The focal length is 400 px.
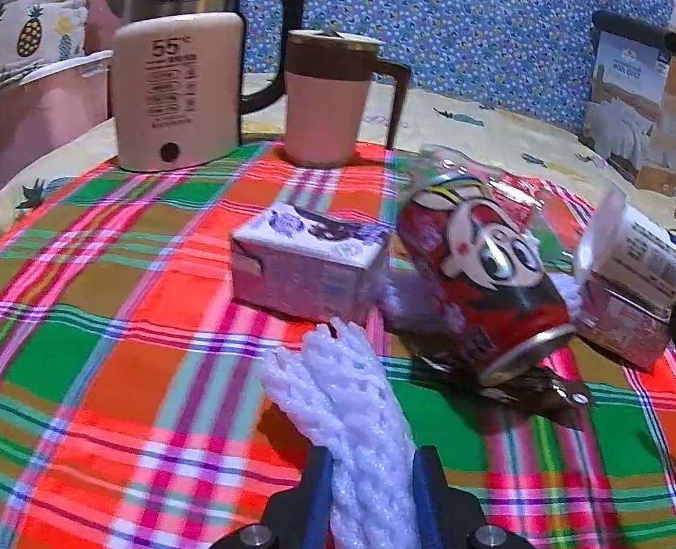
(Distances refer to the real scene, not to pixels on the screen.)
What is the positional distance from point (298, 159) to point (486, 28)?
1.250 meters

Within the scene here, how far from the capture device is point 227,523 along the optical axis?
115 mm

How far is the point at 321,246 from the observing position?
0.615ft

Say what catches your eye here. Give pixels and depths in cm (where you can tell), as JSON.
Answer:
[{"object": "plaid-clothed tabletop", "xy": [49, 362], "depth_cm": 16.3}, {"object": "red cartoon-printed drink can", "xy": [482, 283], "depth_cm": 14.7}, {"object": "white foam-mesh sleeve", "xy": [357, 447]}]

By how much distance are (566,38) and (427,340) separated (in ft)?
5.158

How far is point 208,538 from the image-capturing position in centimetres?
10.9

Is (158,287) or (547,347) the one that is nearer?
(547,347)

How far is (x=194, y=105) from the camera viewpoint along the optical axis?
0.354 metres

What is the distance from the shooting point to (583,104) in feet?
4.257

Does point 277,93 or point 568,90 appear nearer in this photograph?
point 277,93

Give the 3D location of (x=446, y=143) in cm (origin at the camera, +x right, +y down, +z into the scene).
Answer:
(23.4, -30.4, 86.1)

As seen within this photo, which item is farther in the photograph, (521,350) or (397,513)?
(521,350)

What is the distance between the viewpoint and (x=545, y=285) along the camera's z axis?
14.2 centimetres

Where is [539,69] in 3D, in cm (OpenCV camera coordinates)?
(71.7, -81.5, 125.3)

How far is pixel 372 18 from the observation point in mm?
1214

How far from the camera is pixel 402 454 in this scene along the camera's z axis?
106mm

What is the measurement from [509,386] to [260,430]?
4.41 inches

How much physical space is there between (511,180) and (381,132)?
632 mm
